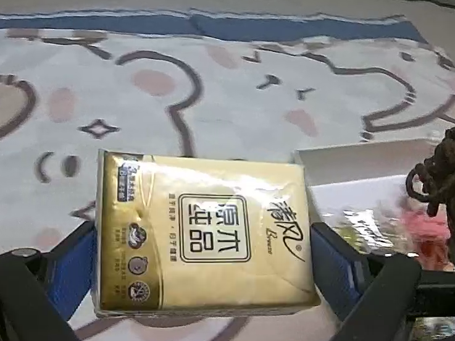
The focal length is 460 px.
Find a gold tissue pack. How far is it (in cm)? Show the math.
Position in the image: (194, 234)
Edge pixels: (97, 233), (308, 233)
Apparent size = 308 - 97 = 211 px
Physical size ≈ 6.4 cm
Depth = focal length × physical size / apparent size = 460 × 6.4 / 211 = 14.0 cm
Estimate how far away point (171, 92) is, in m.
0.495
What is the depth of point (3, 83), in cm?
45.0
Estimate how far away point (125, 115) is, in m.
0.456
